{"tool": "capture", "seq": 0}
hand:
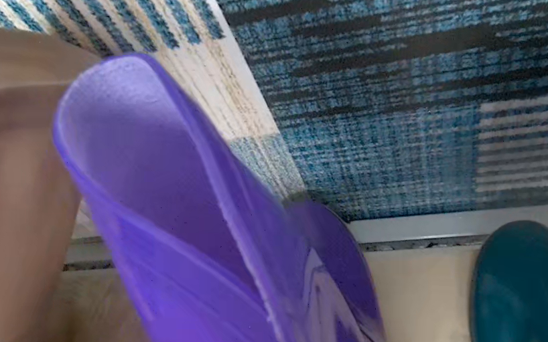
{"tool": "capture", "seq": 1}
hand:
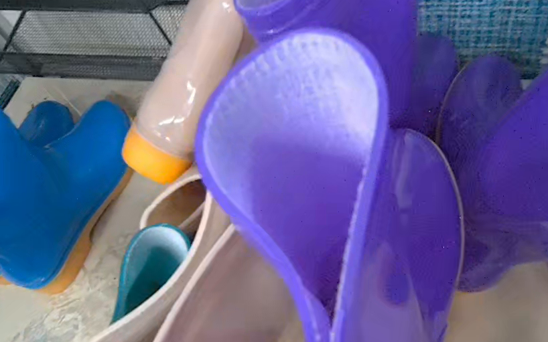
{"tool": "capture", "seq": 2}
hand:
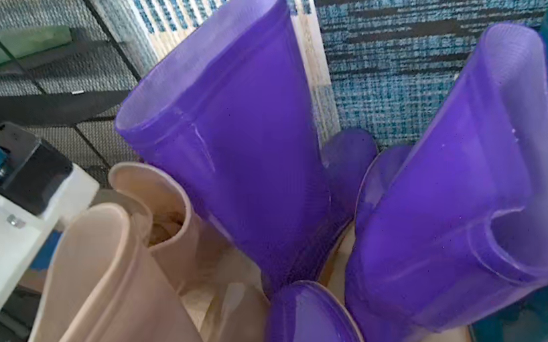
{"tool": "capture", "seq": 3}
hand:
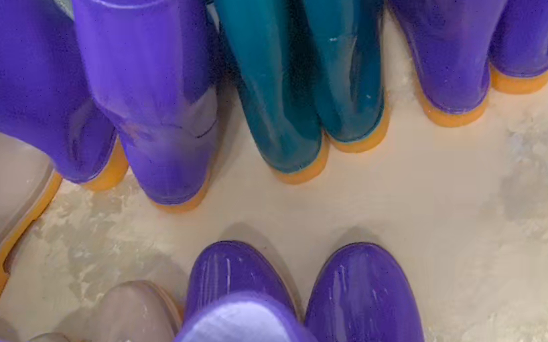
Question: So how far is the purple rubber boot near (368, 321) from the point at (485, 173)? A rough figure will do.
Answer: 16cm.

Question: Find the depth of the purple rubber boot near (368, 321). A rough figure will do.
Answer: 31cm.

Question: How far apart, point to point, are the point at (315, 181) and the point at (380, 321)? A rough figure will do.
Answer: 15cm.

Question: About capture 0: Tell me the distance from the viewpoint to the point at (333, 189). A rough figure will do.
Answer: 39cm.

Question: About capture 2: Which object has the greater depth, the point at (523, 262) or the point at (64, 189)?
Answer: The point at (64, 189).

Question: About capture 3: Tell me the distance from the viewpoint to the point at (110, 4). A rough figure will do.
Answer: 20cm.

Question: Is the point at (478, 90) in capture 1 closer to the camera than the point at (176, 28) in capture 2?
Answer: Yes.

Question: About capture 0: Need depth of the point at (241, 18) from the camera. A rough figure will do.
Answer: 27cm.

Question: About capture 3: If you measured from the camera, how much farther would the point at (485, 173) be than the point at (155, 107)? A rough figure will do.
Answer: 9cm.

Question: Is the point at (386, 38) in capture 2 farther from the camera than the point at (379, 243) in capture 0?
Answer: Yes.

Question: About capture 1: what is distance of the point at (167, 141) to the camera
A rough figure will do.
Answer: 40cm.

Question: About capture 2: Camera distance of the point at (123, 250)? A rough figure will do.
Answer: 23cm.

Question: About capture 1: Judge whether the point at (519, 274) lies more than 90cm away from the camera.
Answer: No.

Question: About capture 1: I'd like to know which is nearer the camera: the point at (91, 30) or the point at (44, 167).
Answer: The point at (44, 167).

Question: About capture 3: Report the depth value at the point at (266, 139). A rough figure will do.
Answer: 36cm.

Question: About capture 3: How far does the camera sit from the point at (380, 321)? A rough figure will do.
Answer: 30cm.

